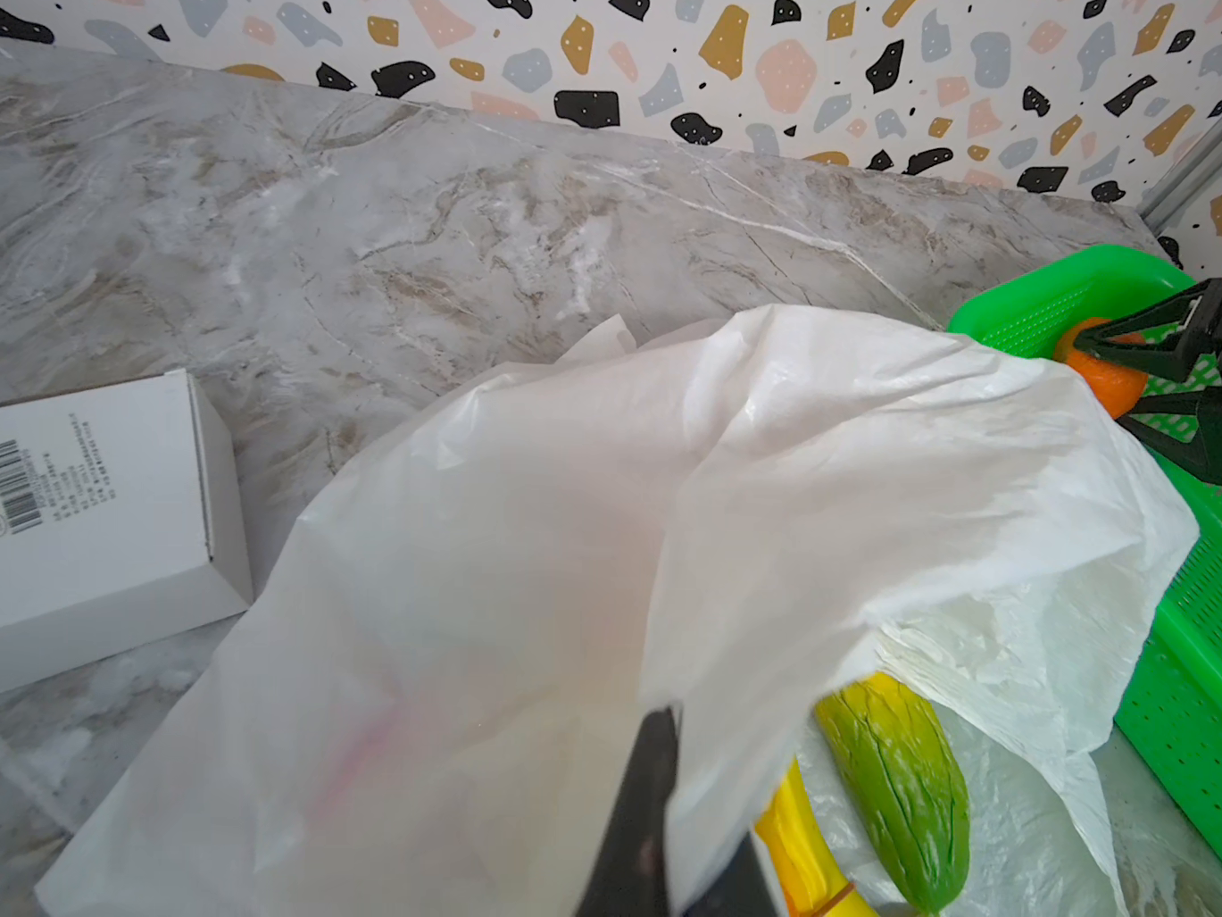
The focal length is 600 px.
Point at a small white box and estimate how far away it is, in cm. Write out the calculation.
Location: (62, 521)
Endpoints: (20, 402), (70, 668)
Apparent size = √((70 - 20)² + (668 - 402)²) = 271 px
Actual size ≈ 10.0 cm
Distance from the camera = focal length × actual size / apparent size = 600 × 10.0 / 271 = 22.1 cm
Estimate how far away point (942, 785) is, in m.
0.257
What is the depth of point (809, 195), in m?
0.543
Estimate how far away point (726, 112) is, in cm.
54.9
